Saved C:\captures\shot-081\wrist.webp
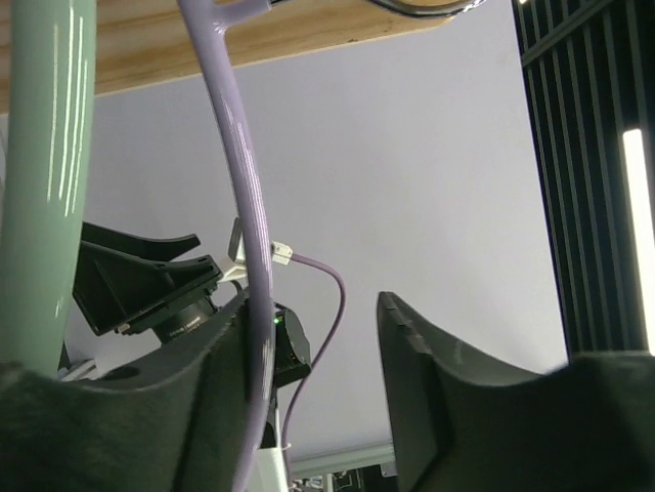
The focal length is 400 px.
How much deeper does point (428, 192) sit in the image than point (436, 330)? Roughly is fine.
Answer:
Just about 0.66 m.
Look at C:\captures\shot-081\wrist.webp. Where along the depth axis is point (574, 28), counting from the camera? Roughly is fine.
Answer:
Depth: 2.26 m.
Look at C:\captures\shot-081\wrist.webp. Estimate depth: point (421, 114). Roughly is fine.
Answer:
0.76 m or so.
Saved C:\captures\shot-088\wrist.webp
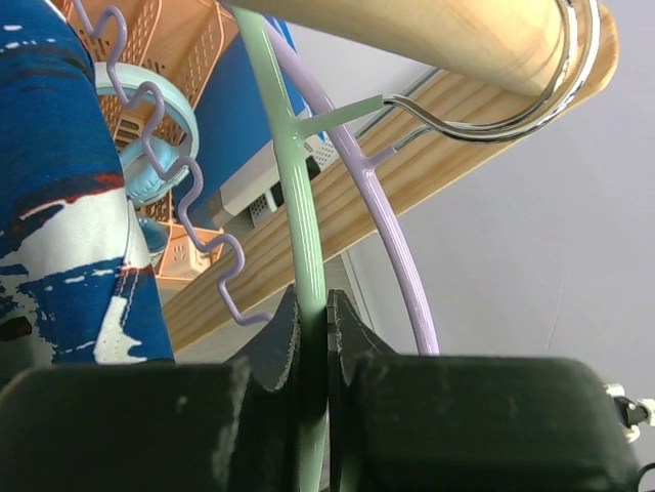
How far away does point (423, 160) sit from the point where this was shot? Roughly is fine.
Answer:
Close to 0.20 m.
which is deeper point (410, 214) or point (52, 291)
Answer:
Farther: point (410, 214)
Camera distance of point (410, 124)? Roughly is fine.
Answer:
Maybe 0.20 m.
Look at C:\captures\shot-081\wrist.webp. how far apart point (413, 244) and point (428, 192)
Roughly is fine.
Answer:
About 0.10 m.
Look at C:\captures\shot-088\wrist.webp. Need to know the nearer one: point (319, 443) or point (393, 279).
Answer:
That's point (319, 443).
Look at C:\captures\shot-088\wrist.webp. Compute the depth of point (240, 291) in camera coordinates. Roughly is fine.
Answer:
It's 0.31 m away.
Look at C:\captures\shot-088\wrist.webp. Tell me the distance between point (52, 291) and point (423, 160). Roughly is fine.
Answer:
Looks like 0.17 m.
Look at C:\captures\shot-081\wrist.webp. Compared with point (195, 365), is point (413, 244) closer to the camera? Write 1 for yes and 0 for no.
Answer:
0
